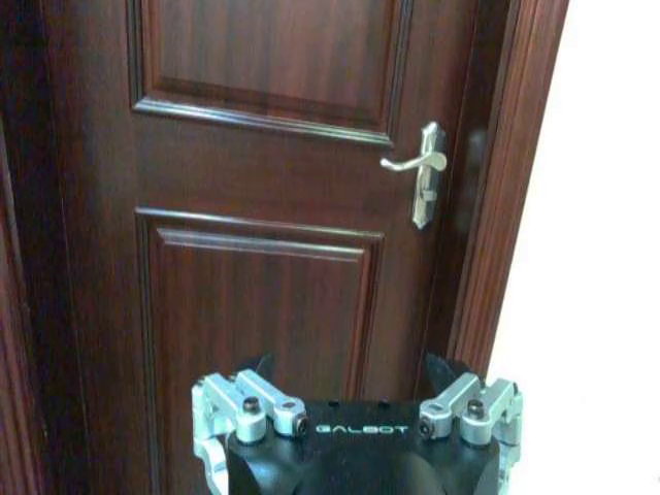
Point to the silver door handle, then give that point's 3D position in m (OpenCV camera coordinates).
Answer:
(423, 170), at (0.160, -0.108, 0.604)

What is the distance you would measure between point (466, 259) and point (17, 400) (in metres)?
0.729

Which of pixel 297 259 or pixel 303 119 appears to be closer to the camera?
pixel 303 119

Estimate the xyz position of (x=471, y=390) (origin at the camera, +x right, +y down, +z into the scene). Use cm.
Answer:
(6.0, 4.6, 14.6)

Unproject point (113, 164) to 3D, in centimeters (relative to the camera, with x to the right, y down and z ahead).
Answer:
(-36.6, -10.7, 55.3)

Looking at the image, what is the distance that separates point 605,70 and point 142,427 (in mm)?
963

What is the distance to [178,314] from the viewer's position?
2.061 feet

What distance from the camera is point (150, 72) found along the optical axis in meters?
0.531

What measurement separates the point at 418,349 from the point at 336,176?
320 mm

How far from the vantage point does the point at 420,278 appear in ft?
2.204

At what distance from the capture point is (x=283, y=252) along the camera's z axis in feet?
2.049

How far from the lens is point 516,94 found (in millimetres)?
498

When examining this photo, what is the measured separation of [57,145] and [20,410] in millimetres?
315

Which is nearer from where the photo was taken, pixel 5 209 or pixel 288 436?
pixel 288 436

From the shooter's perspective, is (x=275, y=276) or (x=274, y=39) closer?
(x=274, y=39)

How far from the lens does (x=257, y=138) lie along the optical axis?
57.4 centimetres

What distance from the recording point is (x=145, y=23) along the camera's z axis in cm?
51.5

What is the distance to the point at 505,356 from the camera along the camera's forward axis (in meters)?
0.624
